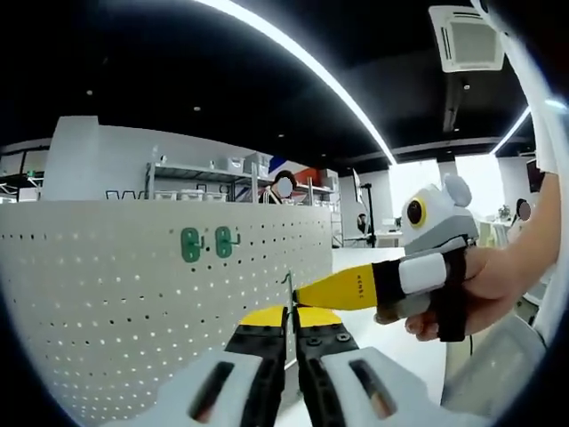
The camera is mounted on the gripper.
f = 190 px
the depth at the spot at [410, 183]? Use metres. 4.56 meters.
Compute the depth of the spot at [303, 84] in camera coordinates. Use metres. 2.05 meters.
What's the distance to the spot at [343, 342] from the camera position? Use metres. 0.06 meters.
Estimate the camera's range to the spot at [405, 121]. Use metres. 2.91 meters.
Find the depth of the spot at [325, 157]. Use metres. 4.78 meters.
Depth of the spot at [145, 264] from the viewer? Use metres. 0.17 meters.
Give an estimate of the distance between the spot at [303, 84] and the spot at [174, 349]. Use metres. 2.72 meters.
Range to the spot at [174, 349]? Use metres. 0.17 meters.
